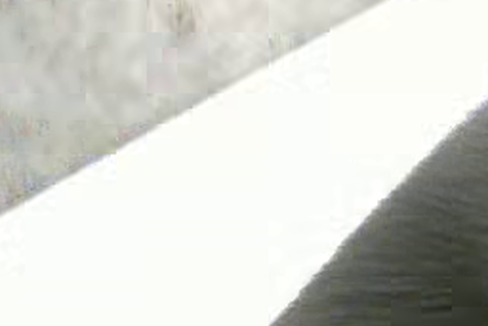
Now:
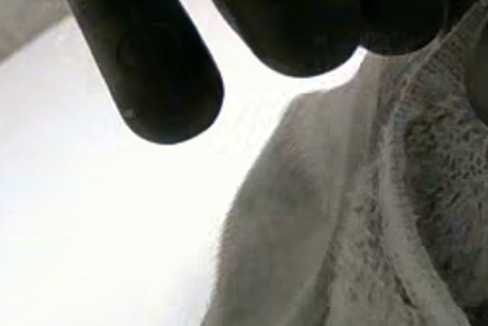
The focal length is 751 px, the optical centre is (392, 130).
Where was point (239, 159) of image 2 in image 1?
out of view
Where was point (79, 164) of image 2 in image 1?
out of view
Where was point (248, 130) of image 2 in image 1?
out of view
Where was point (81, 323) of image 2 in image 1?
out of view
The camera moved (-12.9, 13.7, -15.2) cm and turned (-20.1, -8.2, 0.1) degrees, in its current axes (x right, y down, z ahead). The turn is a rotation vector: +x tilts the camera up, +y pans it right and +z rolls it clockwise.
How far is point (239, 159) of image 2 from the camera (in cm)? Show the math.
Same point in image 1: out of view, so can't triangulate
Depth by eye ≈ 41.9 cm
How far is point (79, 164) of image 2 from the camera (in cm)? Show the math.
Same point in image 1: out of view, so can't triangulate
Depth by eye ≈ 48.6 cm
